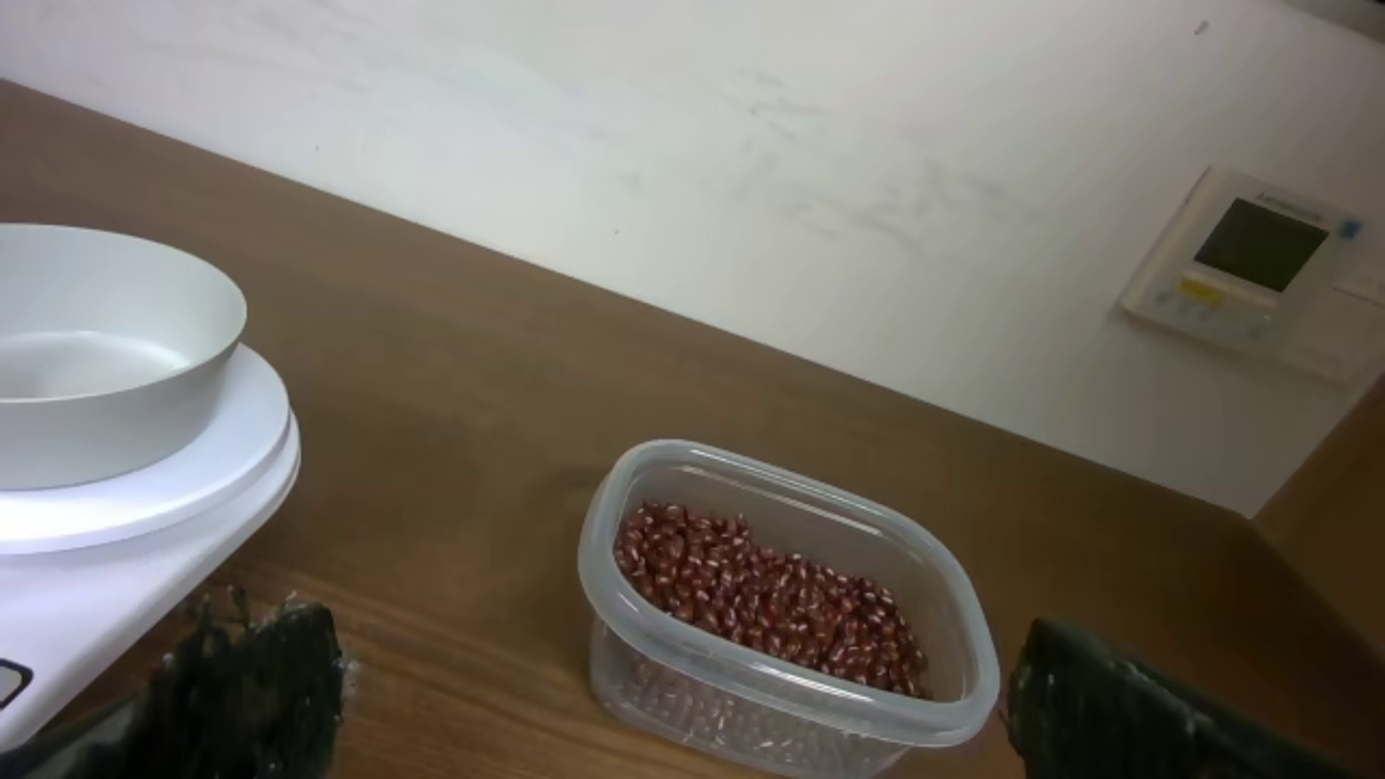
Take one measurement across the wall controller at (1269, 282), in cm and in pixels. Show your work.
Real span ≈ 12.6 cm
Opposite edges: (1244, 351), (1302, 197)
Span in the image = √((1302 − 1244)² + (351 − 197)²) = 165 px
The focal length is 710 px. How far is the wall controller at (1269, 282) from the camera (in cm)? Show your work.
Depth = focal length × real span / span in the image = 710 × 12.6 / 165 = 54.2 cm
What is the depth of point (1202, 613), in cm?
48.9
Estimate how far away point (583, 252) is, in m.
0.61
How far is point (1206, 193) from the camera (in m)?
0.53
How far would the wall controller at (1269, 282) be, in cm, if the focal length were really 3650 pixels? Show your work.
Depth = focal length × real span / span in the image = 3650 × 12.6 / 165 = 278.7 cm
